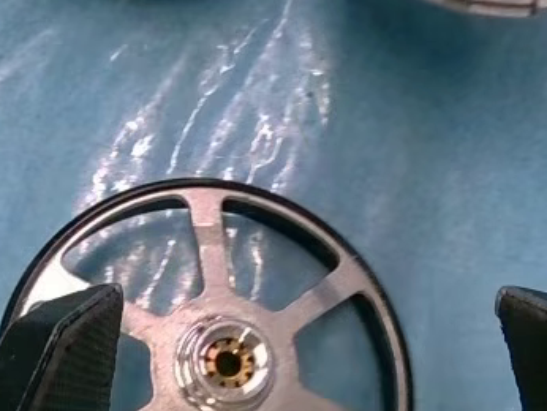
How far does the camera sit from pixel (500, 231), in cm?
About 16.1 cm.
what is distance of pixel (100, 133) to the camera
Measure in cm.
Close to 14.9 cm.
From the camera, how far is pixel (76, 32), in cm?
Somewhere near 15.5 cm.
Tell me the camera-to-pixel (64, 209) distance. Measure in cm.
I'd estimate 14.2 cm.
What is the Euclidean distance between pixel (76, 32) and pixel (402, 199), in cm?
They're about 9.0 cm apart.
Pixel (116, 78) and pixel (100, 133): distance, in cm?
~1.5 cm
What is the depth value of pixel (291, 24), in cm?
Roughly 16.3 cm.
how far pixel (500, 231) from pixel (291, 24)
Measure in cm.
Around 7.4 cm, point to point.
